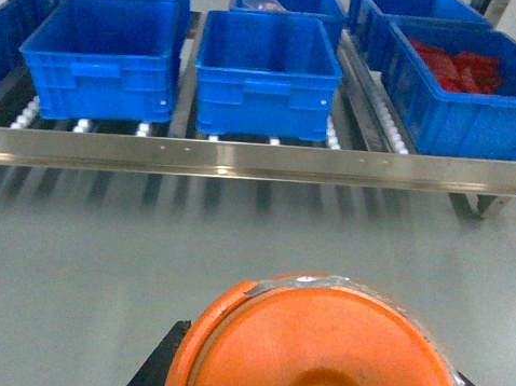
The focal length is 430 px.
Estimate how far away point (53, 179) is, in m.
1.40
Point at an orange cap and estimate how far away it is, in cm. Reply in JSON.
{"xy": [307, 385], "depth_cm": 6.4}
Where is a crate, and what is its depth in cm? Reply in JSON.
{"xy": [275, 97], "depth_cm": 98.3}
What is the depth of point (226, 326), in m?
0.07
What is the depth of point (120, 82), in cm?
99.1
